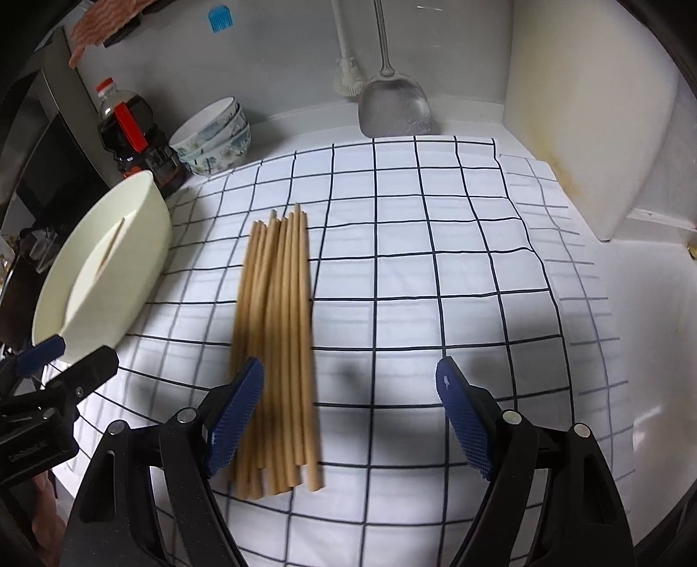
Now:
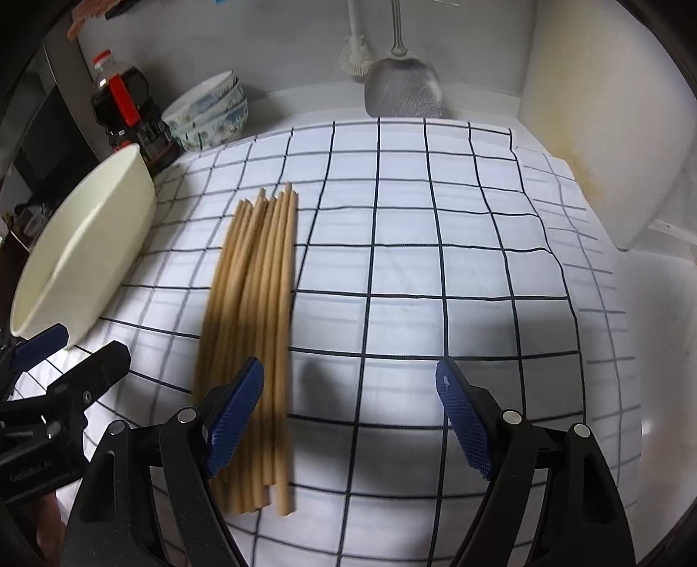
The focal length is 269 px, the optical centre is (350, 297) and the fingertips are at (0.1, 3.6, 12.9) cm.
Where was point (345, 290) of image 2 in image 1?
[355, 296]
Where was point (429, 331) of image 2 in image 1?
[429, 325]
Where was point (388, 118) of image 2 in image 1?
[382, 138]
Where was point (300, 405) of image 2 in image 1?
[324, 394]
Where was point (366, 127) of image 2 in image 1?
[362, 147]
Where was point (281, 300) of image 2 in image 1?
[301, 308]
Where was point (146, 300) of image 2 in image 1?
[173, 315]
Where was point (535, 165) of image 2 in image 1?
[517, 171]
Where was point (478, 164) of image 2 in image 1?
[465, 175]
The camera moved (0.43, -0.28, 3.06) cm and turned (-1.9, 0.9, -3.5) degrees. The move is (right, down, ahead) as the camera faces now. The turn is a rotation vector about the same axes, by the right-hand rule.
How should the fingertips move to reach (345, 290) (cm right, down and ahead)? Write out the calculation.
Same point in image 1: (355, 296)
Lens distortion: small
Corrected for the turn = (355, 296) rotated by (1.9, -0.9, 3.5) degrees = (351, 287)
Shift in x = 351 - 345 = 6 px, too small to triangulate
Estimated depth ≈ 17.1 cm
Right of the camera = (x - centre x) × depth / focal length = (345 - 350) × 17.1 / 269 = -0.3 cm
Down from the camera = (y - centre y) × depth / focal length = (290 - 297) × 17.1 / 269 = -0.4 cm
Offset = (right, down, depth) - fingertips = (-0.3, -0.4, 17.1) - (0.1, 3.6, 12.9) = (-0.4, -4.0, 4.2) cm
Between the fingers? no
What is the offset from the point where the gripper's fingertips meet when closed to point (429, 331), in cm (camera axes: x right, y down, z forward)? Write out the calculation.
Same point in image 1: (429, 325)
Lens distortion: too large to triangulate
Estimated depth ≈ 15.1 cm
Right of the camera ≈ 4.6 cm
Down from the camera ≈ 2.0 cm
Offset = (right, down, depth) - fingertips = (4.6, 2.0, 15.1) - (0.1, 3.6, 12.9) = (4.5, -1.6, 2.2) cm
Between the fingers? no
